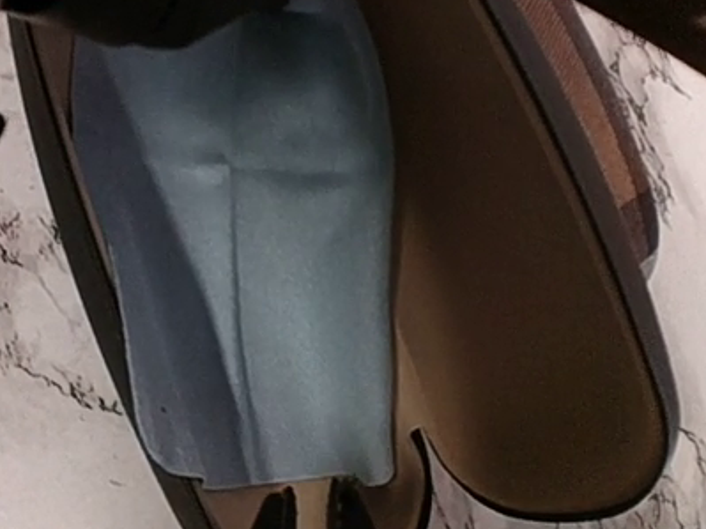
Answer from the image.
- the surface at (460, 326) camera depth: 13 cm
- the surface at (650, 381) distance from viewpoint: 9 cm
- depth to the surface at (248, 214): 13 cm
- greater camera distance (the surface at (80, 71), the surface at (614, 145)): the surface at (614, 145)
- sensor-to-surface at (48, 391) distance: 12 cm
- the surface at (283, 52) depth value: 13 cm
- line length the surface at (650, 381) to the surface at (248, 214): 9 cm
